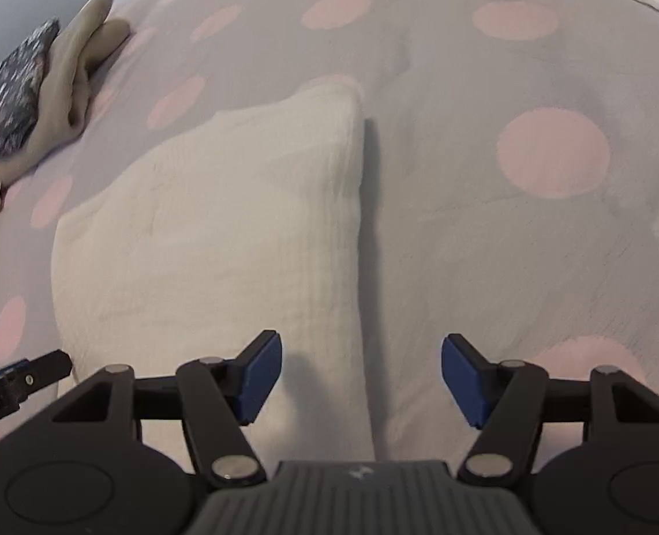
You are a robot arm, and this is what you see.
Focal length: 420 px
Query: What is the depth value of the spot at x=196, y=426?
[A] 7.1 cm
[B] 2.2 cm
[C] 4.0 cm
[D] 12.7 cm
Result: A
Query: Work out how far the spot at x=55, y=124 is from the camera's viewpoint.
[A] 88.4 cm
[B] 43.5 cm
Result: B
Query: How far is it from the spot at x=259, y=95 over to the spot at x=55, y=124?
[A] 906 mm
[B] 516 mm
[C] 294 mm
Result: C
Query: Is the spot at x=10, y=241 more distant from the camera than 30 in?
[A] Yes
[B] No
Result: B
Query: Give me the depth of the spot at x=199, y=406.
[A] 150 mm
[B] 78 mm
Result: B
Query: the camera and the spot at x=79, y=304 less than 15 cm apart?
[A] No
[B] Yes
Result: A
